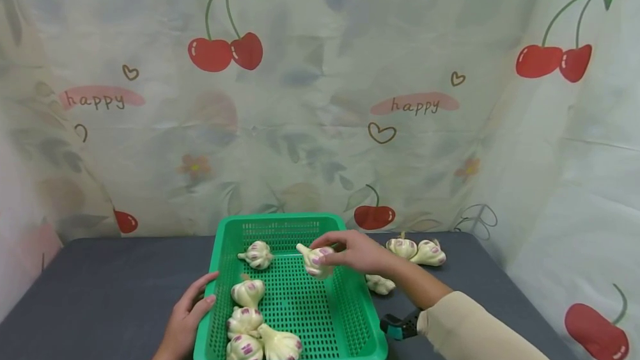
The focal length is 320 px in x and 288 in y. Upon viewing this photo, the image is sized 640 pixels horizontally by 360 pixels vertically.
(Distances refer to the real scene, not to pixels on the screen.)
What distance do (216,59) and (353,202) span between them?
468 millimetres

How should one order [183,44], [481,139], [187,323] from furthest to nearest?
[481,139] > [183,44] > [187,323]

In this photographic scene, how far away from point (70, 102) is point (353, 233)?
1.888 feet

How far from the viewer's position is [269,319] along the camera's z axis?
0.592 meters

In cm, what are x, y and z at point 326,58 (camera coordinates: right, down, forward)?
(1.2, -25.6, 60.1)

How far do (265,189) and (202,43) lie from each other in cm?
36.7

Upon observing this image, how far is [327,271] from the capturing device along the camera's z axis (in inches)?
21.24

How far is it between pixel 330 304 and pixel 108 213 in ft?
1.960

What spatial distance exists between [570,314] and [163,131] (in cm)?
85.6

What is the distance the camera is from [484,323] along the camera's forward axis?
391 millimetres

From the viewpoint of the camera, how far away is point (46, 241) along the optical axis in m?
0.645

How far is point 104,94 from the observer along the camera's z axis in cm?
54.4

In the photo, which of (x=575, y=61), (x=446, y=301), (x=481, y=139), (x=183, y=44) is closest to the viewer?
(x=446, y=301)

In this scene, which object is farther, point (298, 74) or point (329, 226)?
point (329, 226)

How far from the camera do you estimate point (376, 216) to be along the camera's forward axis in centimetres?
82.2

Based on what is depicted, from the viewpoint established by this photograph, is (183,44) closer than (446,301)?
No

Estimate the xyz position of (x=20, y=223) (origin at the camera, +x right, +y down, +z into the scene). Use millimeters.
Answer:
(-554, 89, 537)

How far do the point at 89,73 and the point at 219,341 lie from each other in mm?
552

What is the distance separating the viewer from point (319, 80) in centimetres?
62.1

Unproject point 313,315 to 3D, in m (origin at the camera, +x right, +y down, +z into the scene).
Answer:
(-0.013, 0.280, 0.603)

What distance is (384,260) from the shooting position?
0.464 meters

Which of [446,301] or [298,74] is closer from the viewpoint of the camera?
[446,301]

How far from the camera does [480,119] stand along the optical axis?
692 mm
